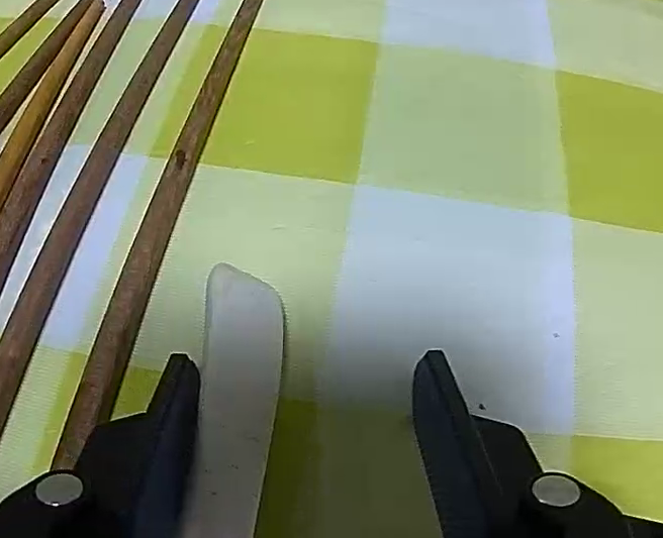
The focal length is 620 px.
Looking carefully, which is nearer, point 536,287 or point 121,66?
point 536,287

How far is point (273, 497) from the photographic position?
0.121 m

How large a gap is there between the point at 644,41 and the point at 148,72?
0.171 meters

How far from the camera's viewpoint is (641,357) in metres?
0.136

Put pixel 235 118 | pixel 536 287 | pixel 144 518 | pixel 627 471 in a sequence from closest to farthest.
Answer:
pixel 144 518
pixel 627 471
pixel 536 287
pixel 235 118

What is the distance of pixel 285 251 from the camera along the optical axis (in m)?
0.150

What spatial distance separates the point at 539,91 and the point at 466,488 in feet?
0.442

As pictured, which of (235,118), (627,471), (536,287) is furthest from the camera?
(235,118)

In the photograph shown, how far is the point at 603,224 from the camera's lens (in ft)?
0.507

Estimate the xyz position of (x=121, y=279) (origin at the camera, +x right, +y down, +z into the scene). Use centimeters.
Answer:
(-5.0, 0.3, 14.3)

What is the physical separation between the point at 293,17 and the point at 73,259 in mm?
107

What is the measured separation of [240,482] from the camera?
11.9 centimetres

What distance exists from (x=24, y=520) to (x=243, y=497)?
2.15 inches

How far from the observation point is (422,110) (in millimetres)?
173

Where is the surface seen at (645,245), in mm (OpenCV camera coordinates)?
(84, -5, 151)

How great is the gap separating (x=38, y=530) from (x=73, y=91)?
144 mm

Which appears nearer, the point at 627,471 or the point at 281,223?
the point at 627,471

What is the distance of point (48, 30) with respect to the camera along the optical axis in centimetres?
19.1

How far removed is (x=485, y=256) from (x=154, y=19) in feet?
0.438

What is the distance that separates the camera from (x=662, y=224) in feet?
0.508

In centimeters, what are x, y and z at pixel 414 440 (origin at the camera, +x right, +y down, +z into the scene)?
(1.8, 3.6, 12.7)

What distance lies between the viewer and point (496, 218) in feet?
0.508

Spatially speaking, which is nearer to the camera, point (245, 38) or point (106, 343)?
point (106, 343)
